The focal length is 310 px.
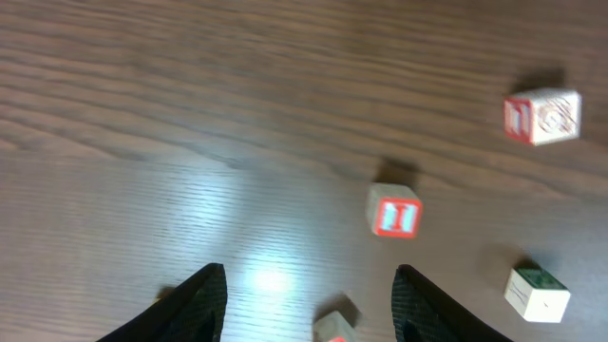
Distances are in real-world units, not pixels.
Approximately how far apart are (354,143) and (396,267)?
119 mm

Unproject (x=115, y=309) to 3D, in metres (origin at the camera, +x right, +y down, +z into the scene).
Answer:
(-0.176, 0.128, 0.282)

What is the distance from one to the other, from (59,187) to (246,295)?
17.9cm

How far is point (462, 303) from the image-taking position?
0.931 feet

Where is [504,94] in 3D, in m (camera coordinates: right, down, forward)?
(0.147, -0.057, 0.226)

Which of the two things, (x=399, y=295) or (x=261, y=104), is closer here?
(x=399, y=295)

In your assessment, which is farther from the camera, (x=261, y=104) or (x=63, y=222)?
(x=63, y=222)

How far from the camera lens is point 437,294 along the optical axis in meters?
0.072

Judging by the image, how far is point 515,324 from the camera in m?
0.291

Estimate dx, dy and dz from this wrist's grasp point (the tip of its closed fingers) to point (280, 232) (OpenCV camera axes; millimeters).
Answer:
(-20, 18, 164)

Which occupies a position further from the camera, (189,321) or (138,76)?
(138,76)

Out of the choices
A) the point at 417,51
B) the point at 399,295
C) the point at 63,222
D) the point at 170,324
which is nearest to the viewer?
the point at 170,324

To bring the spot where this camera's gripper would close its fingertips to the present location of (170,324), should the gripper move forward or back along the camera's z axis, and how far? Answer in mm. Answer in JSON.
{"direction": "back", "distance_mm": 35}

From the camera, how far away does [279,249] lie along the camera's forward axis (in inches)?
10.41

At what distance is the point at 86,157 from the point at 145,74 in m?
0.083

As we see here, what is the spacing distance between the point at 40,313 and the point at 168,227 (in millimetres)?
158

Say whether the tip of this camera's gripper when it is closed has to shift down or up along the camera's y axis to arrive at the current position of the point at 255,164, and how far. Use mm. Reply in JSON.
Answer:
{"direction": "up", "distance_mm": 39}

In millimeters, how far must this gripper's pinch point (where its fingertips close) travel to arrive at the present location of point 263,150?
154

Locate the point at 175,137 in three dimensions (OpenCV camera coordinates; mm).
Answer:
(-100, -26, 234)

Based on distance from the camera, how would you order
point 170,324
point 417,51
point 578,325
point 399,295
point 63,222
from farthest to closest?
point 578,325
point 63,222
point 417,51
point 399,295
point 170,324

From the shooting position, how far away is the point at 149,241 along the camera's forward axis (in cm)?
26.1

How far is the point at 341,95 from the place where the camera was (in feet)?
0.742

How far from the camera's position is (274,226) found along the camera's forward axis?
0.846ft

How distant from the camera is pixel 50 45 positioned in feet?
0.701

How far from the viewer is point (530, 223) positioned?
10.20 inches

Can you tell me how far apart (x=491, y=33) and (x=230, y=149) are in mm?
206

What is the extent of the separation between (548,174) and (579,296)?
13.3 centimetres
